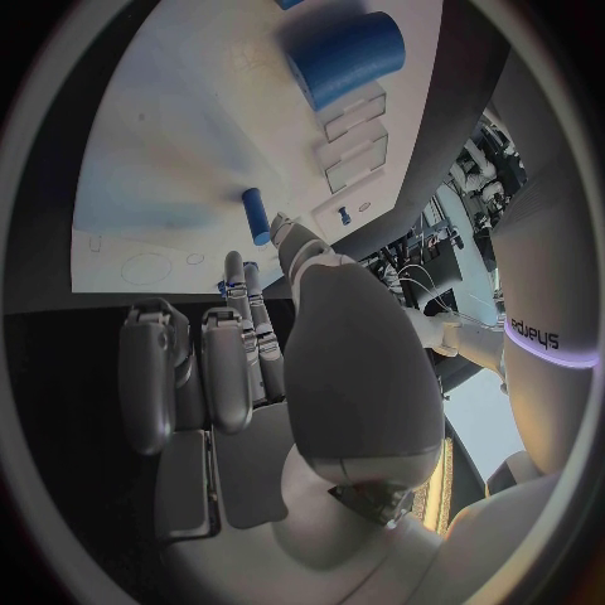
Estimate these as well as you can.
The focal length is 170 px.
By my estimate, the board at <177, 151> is 7.5 cm from the camera.
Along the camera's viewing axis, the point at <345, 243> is 41.9 cm out.
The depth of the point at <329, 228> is 27.7 cm.
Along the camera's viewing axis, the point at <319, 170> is 15.4 cm out.
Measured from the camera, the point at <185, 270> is 20.2 cm away.
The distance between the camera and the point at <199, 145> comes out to 8.0 cm.
